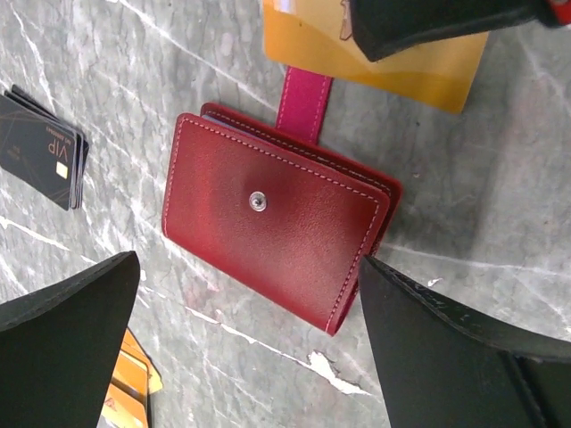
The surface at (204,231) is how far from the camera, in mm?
191 millimetres
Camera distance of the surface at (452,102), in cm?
14.5 centimetres
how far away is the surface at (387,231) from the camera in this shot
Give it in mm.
169 millimetres
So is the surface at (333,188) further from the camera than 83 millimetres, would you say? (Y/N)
Y
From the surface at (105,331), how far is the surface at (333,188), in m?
0.096 metres
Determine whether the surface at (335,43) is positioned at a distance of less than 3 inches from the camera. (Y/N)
N
